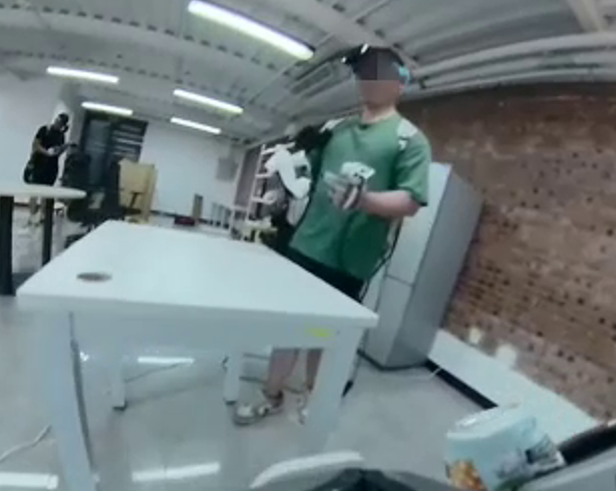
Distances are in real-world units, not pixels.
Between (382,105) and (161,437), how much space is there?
4.879 feet

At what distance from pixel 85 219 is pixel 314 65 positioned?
3.202 metres

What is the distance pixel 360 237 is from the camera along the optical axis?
1.116m

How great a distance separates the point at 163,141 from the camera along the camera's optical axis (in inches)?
224.10

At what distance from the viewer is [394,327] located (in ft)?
6.297

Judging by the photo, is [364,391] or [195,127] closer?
[364,391]

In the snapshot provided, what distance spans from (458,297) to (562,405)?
1.087m

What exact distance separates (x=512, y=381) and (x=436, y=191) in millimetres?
1353

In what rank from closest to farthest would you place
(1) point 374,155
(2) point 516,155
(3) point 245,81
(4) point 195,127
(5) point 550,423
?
(1) point 374,155, (5) point 550,423, (2) point 516,155, (3) point 245,81, (4) point 195,127

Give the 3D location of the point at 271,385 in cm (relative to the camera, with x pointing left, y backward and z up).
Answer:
(18.1, -128.5, -63.3)

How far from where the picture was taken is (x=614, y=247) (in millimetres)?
1229

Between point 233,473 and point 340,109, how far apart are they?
13.798 feet

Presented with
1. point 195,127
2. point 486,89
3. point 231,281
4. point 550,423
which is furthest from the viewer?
point 195,127

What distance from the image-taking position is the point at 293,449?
100.6cm

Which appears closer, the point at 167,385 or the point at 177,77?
the point at 167,385

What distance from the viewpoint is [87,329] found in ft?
1.188

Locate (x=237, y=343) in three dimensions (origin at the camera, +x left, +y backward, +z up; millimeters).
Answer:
(115, -461, -151)

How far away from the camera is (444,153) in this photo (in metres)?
2.585

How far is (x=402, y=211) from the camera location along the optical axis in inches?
39.32

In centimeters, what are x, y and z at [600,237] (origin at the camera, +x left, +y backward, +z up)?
(-167.9, -131.5, 15.5)

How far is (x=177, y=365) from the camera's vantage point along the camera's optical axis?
143.9 centimetres

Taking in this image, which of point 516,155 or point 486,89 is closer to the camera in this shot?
point 516,155

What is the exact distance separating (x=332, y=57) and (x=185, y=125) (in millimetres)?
3484
